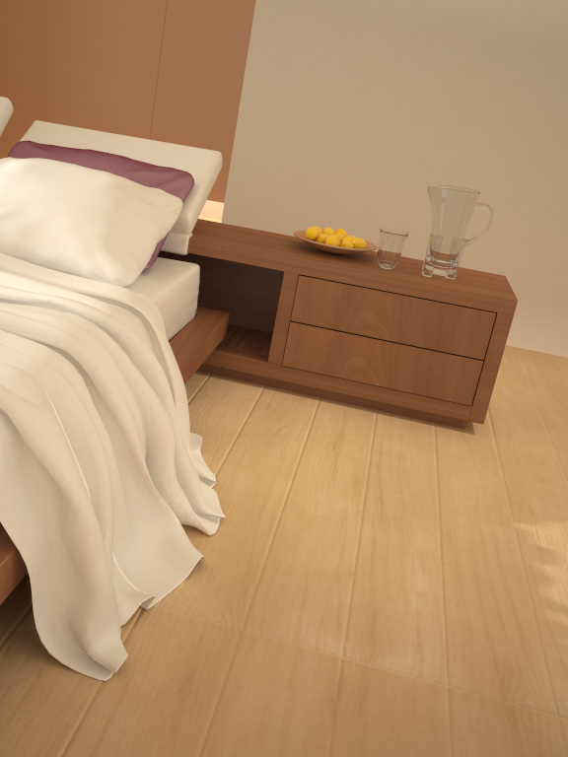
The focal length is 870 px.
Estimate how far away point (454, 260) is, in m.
3.307
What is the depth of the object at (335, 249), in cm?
352.0
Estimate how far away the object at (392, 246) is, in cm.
334.5
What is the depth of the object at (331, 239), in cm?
350.9
